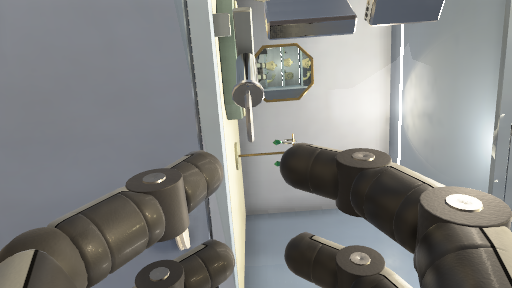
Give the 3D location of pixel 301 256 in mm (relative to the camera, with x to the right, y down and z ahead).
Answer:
(16, 40, 129)

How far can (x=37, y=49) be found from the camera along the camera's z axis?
1.192 feet

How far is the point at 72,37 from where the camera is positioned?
0.361m

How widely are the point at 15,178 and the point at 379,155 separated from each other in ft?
1.376

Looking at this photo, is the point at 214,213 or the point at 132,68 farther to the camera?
the point at 214,213

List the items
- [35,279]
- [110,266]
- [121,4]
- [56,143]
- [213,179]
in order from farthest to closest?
[56,143] → [121,4] → [213,179] → [110,266] → [35,279]

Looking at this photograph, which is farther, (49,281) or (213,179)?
(213,179)

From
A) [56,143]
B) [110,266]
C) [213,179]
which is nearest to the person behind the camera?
[110,266]

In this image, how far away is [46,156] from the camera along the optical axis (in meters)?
0.391

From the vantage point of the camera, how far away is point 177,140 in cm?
38.9

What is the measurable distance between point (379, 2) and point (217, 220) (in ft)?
1.042

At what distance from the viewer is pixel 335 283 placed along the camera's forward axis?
0.120 m

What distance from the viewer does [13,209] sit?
405 millimetres

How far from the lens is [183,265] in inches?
4.89

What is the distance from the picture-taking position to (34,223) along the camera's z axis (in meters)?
0.410

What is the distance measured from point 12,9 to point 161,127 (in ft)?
0.599

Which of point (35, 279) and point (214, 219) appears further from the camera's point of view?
point (214, 219)

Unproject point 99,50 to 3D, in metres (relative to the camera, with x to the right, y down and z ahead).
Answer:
(-0.159, -0.095, 0.365)

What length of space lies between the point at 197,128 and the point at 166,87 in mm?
54

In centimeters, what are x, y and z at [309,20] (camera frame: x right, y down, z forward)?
(2.1, -4.8, 13.9)

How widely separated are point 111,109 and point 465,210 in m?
0.366

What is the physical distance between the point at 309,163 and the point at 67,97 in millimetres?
342

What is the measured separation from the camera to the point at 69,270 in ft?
0.247
